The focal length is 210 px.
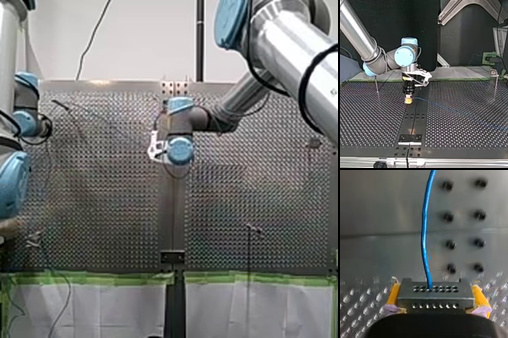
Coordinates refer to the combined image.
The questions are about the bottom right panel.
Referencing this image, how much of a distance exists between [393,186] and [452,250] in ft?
0.28

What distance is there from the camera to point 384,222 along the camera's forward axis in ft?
0.70

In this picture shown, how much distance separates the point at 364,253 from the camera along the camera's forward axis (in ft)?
0.75

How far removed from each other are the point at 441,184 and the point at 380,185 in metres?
0.06

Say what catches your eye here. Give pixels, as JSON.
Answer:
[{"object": "grey perforated connector", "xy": [434, 298]}, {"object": "thin blue cable", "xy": [424, 240]}]

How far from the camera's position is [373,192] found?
0.660 feet

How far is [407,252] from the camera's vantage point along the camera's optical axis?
0.741 ft

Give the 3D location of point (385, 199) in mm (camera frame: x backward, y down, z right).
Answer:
(-203, -52, -37)

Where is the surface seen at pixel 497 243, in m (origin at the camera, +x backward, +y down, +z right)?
(-0.216, -0.011, 0.077)

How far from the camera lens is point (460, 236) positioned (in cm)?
21.5

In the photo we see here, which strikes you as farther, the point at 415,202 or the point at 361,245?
the point at 361,245

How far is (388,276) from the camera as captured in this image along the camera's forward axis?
240mm

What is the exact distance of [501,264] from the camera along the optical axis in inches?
8.92

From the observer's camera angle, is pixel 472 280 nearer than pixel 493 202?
No

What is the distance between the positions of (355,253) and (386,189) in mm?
77

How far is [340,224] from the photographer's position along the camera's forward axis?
0.22 meters
